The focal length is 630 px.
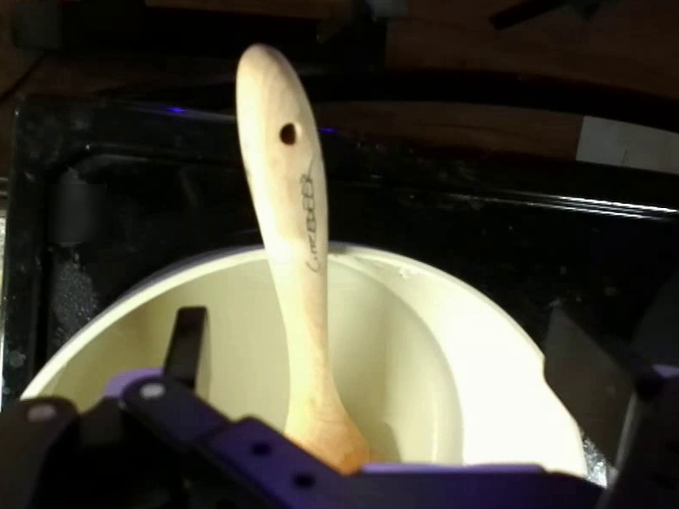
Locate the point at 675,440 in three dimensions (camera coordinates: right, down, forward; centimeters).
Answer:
(5.1, 2.9, 10.2)

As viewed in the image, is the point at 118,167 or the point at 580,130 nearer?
the point at 118,167

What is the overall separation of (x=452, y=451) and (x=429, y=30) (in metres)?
1.103

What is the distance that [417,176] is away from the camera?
1.165 ft

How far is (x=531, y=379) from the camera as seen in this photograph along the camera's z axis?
0.276 meters

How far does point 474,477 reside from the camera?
96mm

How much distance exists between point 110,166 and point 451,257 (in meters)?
0.198

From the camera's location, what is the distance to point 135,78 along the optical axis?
113.4 cm

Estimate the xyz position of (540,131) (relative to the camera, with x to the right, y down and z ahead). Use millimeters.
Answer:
(423, -262, 1406)

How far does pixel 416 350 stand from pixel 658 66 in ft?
4.573

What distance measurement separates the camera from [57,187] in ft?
0.978

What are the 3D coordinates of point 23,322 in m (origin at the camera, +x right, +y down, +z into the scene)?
(-0.157, 0.034, 0.295)

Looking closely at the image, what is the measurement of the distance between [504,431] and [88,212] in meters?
0.232

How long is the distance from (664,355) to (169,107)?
0.349 meters

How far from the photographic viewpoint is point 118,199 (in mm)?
309

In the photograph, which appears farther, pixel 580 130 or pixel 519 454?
pixel 580 130

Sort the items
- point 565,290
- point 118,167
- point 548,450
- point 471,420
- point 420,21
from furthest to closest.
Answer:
point 420,21 > point 565,290 > point 471,420 > point 118,167 > point 548,450

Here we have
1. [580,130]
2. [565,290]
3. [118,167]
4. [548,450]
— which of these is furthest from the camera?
[580,130]

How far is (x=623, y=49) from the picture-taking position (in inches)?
57.00

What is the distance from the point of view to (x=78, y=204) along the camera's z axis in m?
0.303

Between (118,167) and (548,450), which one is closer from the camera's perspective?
(548,450)

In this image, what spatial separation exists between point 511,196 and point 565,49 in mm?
1164

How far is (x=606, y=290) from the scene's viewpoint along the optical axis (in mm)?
411
